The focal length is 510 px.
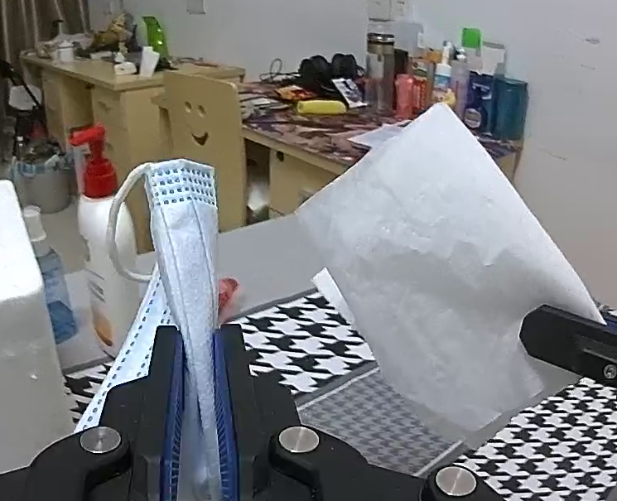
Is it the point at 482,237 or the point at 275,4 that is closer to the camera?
the point at 482,237

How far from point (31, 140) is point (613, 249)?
2.779 metres

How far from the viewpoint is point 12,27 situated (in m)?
2.820

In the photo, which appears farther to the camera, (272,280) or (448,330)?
(272,280)

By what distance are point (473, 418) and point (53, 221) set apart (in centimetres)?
240.3

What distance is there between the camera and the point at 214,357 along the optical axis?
0.365 feet

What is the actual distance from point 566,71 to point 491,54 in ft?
0.688

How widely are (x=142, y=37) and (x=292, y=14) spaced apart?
4.063 feet

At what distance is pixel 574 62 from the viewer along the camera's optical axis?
1026 millimetres

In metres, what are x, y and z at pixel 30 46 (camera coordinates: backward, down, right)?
(-2.954, -1.423, -1.891)

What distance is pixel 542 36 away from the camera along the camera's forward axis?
3.499 feet

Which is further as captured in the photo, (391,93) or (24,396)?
(391,93)

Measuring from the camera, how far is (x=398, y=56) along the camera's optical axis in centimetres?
127.7

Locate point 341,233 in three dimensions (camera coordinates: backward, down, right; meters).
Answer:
(-0.201, -0.007, 0.013)

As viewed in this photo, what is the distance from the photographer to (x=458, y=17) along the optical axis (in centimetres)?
121.8

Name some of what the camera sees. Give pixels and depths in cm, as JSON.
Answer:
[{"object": "blue face mask", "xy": [189, 262], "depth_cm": 12.4}]

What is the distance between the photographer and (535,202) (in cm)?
122.2

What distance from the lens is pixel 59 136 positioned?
2445 millimetres
